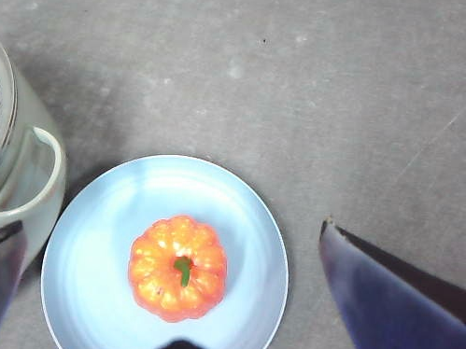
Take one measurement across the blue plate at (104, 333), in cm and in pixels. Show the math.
True size ≈ 19.8 cm
Edge pixels: (43, 265), (287, 265)
Size in pixels = 287 - 43 = 244 px
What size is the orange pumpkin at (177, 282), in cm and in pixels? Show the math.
True size ≈ 7.6 cm
Edge pixels: (177, 216), (177, 320)
Size in pixels = 320 - 216 = 104 px
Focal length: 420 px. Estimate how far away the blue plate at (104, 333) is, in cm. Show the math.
Distance = focal length × true size / size in pixels = 420 × 19.8 / 244 = 34.1 cm
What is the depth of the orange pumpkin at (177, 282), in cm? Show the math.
Distance = focal length × true size / size in pixels = 420 × 7.6 / 104 = 30.7 cm
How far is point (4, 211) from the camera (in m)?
0.28
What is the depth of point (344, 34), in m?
0.48
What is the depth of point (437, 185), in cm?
38.3
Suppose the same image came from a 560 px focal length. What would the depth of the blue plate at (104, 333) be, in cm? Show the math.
Distance = focal length × true size / size in pixels = 560 × 19.8 / 244 = 45.4 cm
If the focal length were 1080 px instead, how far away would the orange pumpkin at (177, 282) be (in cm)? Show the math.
Distance = focal length × true size / size in pixels = 1080 × 7.6 / 104 = 78.9 cm
